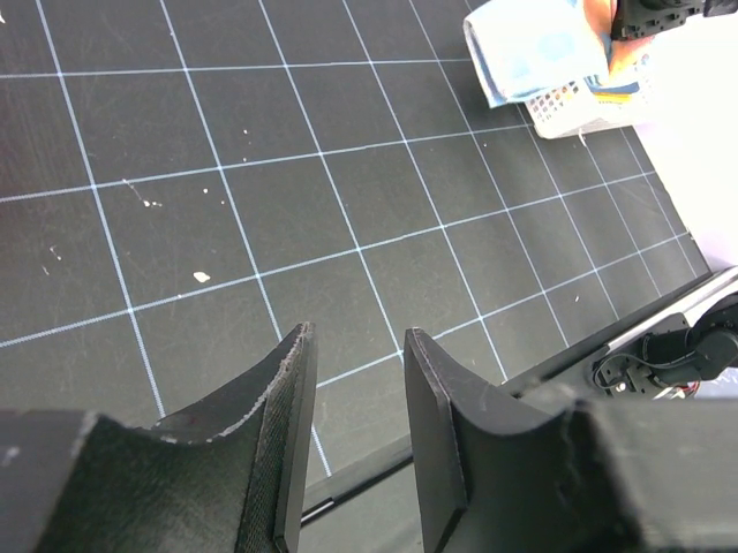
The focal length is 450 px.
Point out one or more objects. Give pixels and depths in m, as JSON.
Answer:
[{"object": "patterned towel", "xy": [536, 52], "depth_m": 0.515}, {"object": "black mat", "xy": [360, 339], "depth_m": 0.420}]

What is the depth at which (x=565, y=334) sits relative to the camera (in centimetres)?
53.2

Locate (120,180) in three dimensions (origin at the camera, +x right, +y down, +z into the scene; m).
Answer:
(-0.208, -0.082, 0.375)

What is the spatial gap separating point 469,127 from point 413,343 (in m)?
0.506

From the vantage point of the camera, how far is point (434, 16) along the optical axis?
0.607 meters

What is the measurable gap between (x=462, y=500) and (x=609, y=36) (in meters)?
0.637

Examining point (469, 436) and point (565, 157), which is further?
point (565, 157)

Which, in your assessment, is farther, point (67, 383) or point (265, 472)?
point (67, 383)

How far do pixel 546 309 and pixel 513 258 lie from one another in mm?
71

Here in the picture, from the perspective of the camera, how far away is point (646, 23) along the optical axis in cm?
48.3

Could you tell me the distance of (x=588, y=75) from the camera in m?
0.531

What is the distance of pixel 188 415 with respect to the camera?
7.7 centimetres

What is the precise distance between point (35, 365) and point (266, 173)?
24.3 centimetres

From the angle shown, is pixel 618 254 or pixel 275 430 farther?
pixel 618 254

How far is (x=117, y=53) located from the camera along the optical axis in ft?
1.337

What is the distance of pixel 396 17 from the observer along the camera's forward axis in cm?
57.5

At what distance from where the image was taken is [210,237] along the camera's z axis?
1.283 ft

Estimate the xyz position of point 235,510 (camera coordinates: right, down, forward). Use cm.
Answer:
(-1.8, 3.1, 6.1)
